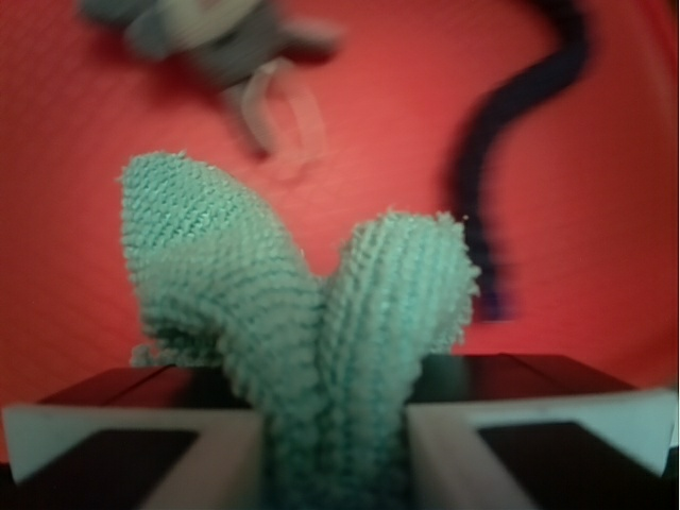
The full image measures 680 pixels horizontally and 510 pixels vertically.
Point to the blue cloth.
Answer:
(307, 319)

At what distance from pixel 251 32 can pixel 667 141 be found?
23.9cm

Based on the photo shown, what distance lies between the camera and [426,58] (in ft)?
0.516

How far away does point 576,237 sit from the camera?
17.0 centimetres

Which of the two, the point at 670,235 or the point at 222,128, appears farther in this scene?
the point at 670,235

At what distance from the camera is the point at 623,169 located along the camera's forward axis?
0.176 m

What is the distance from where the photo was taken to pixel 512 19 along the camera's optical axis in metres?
0.166

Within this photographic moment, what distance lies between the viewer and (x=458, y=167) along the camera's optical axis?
159 mm

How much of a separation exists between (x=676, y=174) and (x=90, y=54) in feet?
1.015

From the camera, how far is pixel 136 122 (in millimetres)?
136

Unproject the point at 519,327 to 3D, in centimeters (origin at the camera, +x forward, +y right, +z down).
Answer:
(16.4, 9.4, 3.2)

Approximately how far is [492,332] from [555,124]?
0.108 metres

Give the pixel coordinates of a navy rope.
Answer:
(480,142)

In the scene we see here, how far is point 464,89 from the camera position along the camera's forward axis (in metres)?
0.160

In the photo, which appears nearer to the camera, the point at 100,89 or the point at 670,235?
the point at 100,89

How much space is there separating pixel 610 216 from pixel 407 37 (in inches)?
5.47

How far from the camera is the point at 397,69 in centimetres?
15.5

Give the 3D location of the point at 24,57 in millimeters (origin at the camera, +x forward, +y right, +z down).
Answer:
(128, -123, -83)

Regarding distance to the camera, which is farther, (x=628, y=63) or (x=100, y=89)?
(x=628, y=63)
